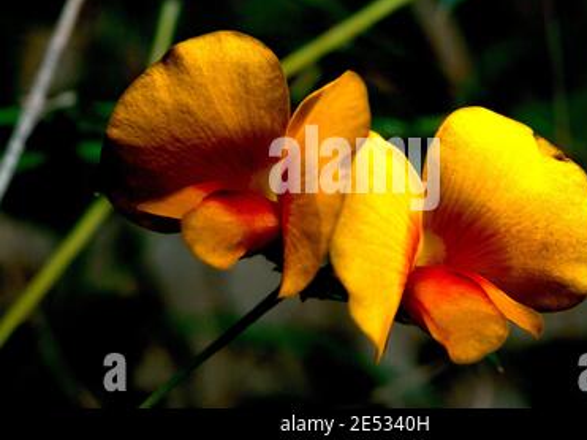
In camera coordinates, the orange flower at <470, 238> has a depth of 8.7cm.
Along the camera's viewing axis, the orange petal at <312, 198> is 7.9cm out.
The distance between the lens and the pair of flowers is 7.9cm.
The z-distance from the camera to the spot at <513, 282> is 8.5cm.
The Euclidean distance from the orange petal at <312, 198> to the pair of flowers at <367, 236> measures 0.3cm.
